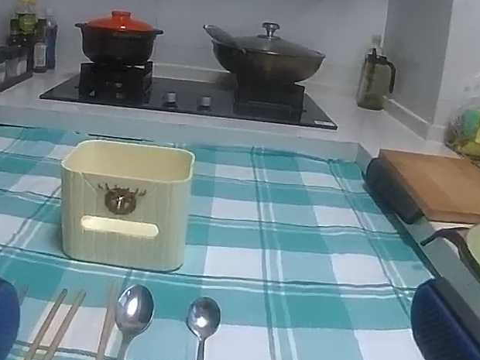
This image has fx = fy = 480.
Should the smaller spoon @ (x=202, y=313) go down or up in the frame in order to reach the cream utensil holder @ (x=125, y=195)?
up
In the photo, does the cream utensil holder @ (x=125, y=195) lie right or left of the wooden chopstick @ (x=47, y=359)?
right
Which horizontal direction does the wooden chopstick @ (x=47, y=359) take toward the smaller spoon @ (x=202, y=313) in this image, right or left?
right
